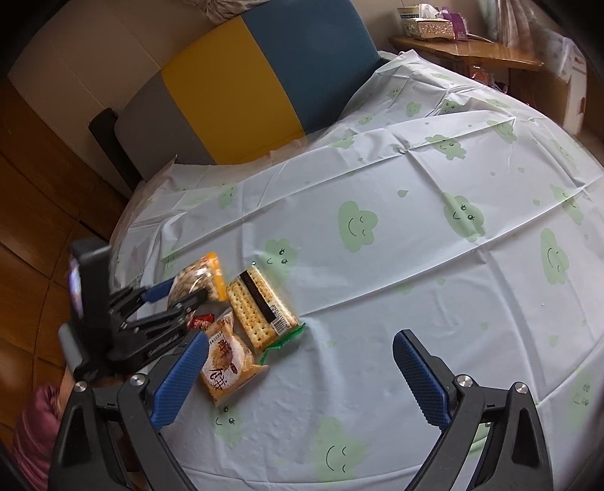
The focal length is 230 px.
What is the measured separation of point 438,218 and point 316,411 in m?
0.220

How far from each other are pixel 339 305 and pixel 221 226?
223mm

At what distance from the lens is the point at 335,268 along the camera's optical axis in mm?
232

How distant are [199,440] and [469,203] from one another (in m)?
0.400

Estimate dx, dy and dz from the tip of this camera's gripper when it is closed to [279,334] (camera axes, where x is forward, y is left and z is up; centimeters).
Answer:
(7.6, 2.0, -2.8)

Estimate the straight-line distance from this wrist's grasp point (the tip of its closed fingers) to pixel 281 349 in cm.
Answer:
9.7

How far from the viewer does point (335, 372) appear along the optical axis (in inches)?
7.17

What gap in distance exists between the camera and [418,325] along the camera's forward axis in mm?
173

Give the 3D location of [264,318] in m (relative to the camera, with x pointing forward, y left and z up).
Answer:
(0.217, 0.035, -0.052)

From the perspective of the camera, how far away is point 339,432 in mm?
153

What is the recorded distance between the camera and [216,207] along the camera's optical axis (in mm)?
372

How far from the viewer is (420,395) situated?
0.073 metres

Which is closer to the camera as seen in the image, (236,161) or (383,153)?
(383,153)

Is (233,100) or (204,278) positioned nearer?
(204,278)

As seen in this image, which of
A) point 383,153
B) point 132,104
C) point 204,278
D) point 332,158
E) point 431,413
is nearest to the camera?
point 431,413

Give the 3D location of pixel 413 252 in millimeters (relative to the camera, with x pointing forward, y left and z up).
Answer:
(205, -109, 11)

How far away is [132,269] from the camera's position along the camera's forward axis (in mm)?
422

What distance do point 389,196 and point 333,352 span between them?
17.9 centimetres

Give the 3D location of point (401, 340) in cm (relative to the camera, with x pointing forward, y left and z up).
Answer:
(9.8, -4.8, -3.6)

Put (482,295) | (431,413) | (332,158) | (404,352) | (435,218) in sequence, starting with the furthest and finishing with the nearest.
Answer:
(332,158), (435,218), (482,295), (404,352), (431,413)

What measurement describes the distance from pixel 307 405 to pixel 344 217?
199mm

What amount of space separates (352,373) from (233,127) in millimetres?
855

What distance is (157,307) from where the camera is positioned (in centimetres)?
31.9

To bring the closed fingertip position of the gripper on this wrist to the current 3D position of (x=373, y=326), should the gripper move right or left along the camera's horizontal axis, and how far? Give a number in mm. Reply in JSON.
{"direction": "right", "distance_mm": 62}

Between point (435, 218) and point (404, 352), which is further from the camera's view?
point (435, 218)

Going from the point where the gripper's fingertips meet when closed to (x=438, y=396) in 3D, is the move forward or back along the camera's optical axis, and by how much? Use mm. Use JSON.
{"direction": "back", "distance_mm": 69}

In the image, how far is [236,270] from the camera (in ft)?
0.930
